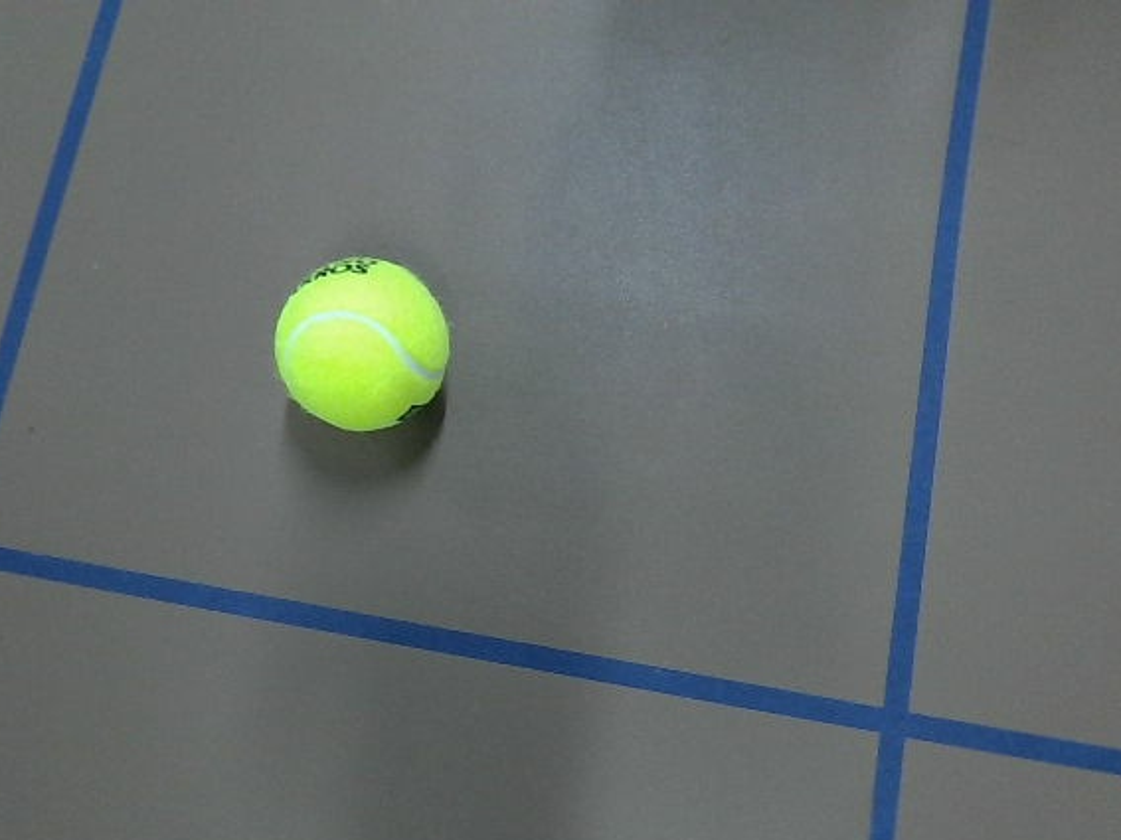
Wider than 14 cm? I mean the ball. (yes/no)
no
